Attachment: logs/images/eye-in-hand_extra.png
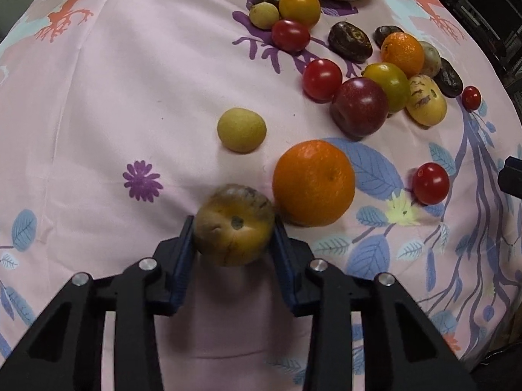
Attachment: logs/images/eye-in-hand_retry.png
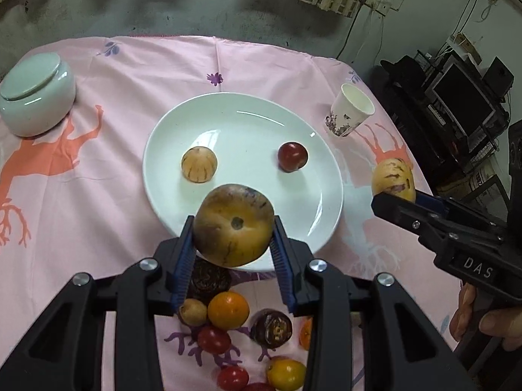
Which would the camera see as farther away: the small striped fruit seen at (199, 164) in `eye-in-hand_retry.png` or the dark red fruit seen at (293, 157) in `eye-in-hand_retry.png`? the dark red fruit
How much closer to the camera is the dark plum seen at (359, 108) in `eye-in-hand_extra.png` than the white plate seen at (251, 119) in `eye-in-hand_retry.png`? 23.1 centimeters
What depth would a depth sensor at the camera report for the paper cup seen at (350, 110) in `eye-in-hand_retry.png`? around 33.5 centimeters
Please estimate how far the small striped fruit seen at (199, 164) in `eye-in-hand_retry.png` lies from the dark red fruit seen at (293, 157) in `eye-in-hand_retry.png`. around 12.4 centimeters
